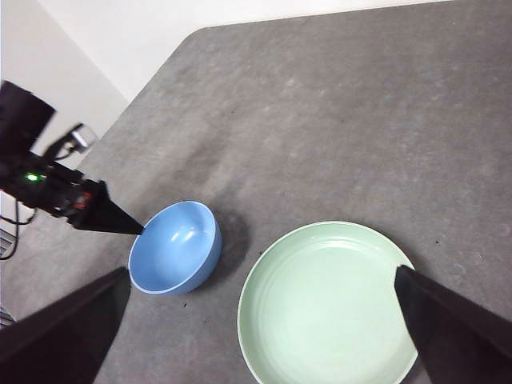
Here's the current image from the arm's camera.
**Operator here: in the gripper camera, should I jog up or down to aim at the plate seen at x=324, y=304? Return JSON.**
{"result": "down"}

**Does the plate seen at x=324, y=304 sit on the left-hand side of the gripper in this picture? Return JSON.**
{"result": false}

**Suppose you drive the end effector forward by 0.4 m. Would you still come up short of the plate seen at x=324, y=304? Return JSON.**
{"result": false}

